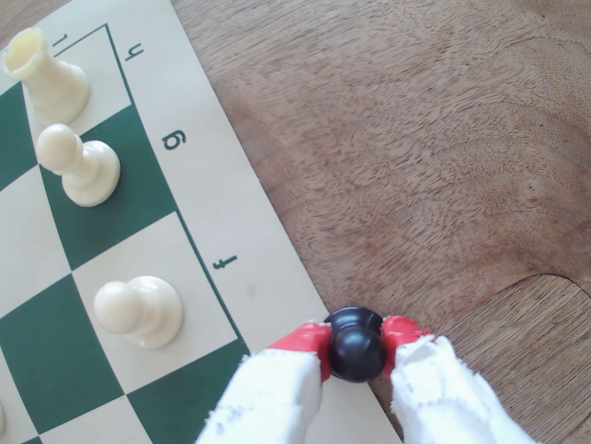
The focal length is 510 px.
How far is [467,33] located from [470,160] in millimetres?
46

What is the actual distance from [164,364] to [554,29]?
167 millimetres

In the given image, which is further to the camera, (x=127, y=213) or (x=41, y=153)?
(x=127, y=213)

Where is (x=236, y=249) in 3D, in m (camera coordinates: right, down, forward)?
(-0.015, 0.007, 0.131)

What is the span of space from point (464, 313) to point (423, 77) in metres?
0.07

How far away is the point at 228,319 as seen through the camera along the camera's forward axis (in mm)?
127

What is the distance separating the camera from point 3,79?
0.15 meters

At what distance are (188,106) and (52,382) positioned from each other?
91 mm

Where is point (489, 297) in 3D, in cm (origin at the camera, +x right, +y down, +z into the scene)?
(5.2, 2.0, 12.7)

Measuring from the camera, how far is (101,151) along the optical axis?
0.427 ft

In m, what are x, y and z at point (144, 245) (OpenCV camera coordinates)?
(-0.041, 0.006, 0.132)

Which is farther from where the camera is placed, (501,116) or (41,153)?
(501,116)

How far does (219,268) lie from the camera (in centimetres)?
12.9

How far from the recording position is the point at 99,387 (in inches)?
4.83

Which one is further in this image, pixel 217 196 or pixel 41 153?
pixel 217 196

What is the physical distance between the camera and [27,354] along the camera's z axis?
4.91 inches

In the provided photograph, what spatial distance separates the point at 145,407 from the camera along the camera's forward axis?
12.1cm

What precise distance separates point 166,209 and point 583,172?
0.409 ft

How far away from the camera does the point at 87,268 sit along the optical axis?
0.428ft

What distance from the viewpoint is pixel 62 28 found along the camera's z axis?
150 millimetres

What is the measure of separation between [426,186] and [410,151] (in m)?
0.01
